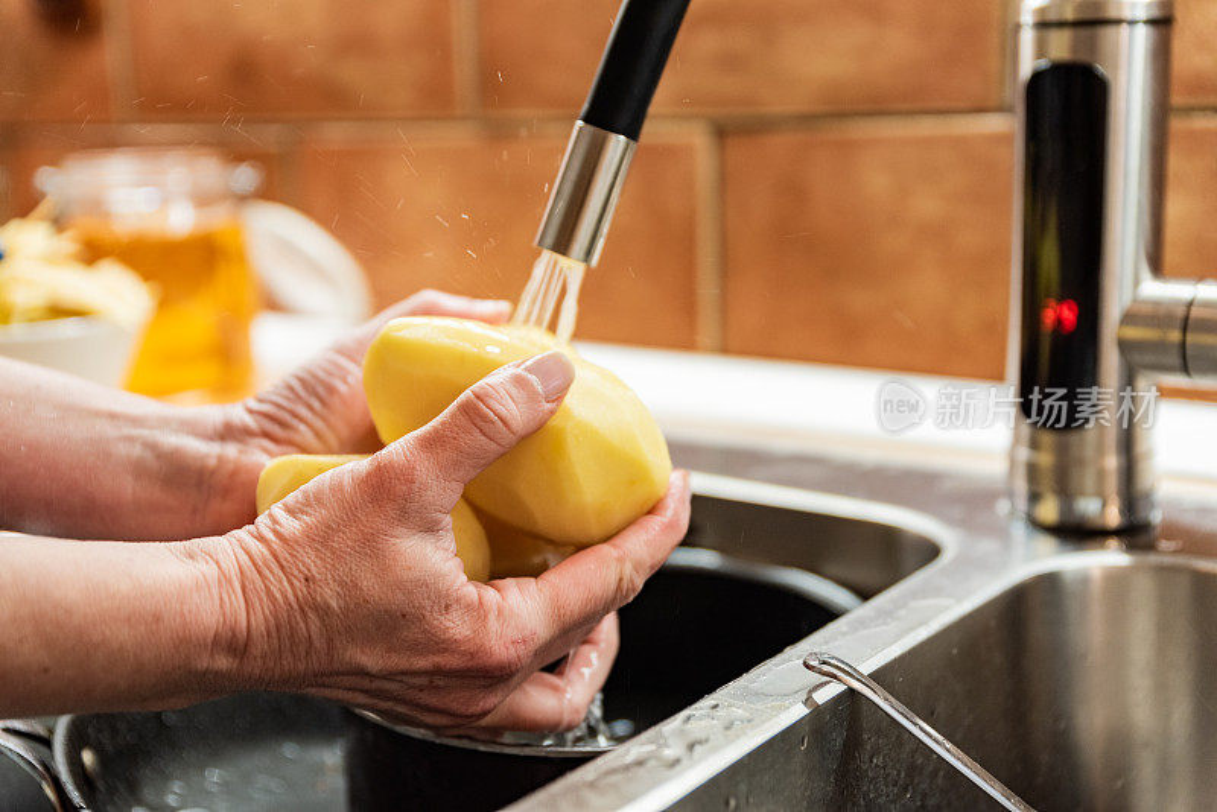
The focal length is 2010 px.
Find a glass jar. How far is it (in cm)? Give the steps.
Pixel: (171, 256)
Opposite edges: (122, 149), (235, 399)
Apparent size = √((235 − 122)² + (399 − 149)²) = 274 px
Actual size ≈ 15.4 cm
Distance from the camera = focal length × actual size ÷ apparent size = 2010 × 15.4 ÷ 274 = 113.0 cm
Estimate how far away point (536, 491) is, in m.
0.675
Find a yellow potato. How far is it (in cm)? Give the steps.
Pixel: (543, 466)
Opposite edges: (376, 341), (653, 502)
Apparent size = √((653 − 376)² + (502 − 341)²) = 320 px
Actual size ≈ 10.9 cm
Distance from the camera = focal length × actual size ÷ apparent size = 2010 × 10.9 ÷ 320 = 68.5 cm
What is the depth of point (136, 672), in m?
0.628
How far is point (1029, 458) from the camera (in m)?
0.830
